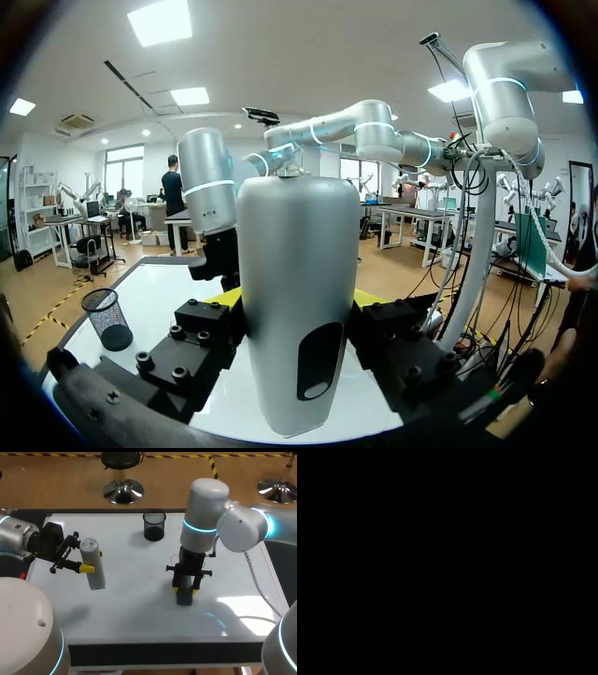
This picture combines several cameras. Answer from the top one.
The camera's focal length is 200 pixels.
Question: From where the camera sits, does pixel [347, 145] lie nearer than pixel [298, 270]?
Answer: No.

Question: In this picture, how far from the camera is the probe @ [299, 243]? Answer in cm.
Answer: 7 cm.

Question: Need depth of pixel [301, 114] from the camera. Answer in cm.
Answer: 376 cm.

Question: For this image, determine the depth of pixel [148, 207]. Answer in cm.
Answer: 395 cm.

Question: Is it the case that pixel [219, 178] lies farther from the camera than pixel [138, 137]?
Answer: No.

